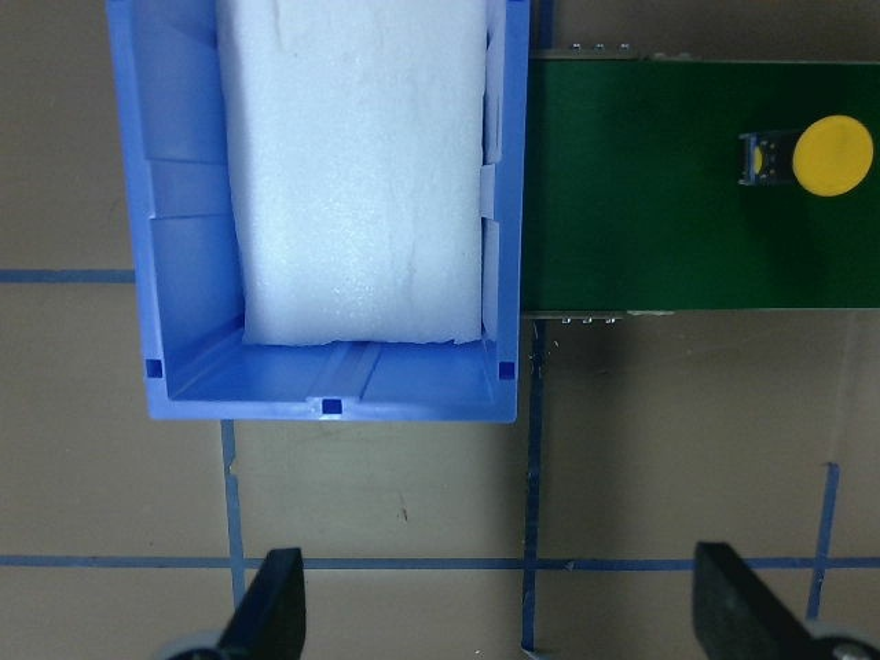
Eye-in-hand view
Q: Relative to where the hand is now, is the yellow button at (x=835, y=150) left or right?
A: Hmm, right.
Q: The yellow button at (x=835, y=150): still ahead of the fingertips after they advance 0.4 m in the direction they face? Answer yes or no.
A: no
